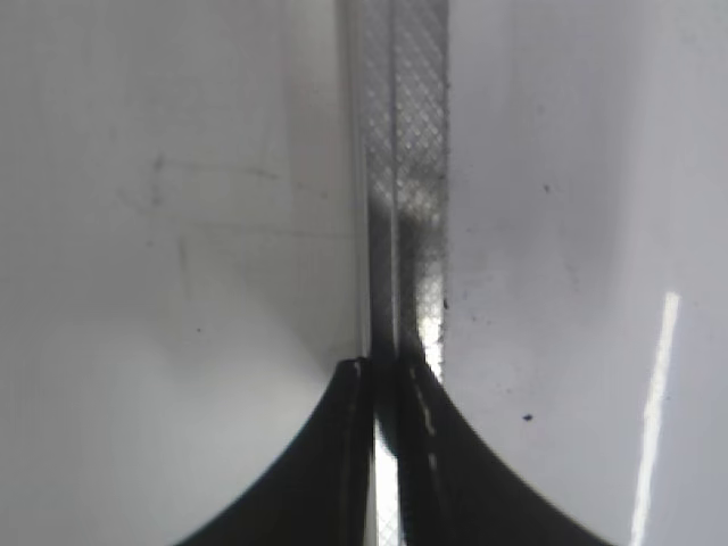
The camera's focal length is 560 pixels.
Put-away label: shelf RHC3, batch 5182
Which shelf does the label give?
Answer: The label gives shelf RHC3.
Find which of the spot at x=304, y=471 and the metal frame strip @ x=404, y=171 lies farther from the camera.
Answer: metal frame strip @ x=404, y=171
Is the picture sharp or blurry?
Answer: Somewhat blurry
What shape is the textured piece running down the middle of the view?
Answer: A long, narrow straight strip
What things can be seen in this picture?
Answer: Pale marked surface, textured metal strip, dark gripper tips
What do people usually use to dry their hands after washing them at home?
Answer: A towel
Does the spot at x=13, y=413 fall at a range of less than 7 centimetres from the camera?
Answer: nope
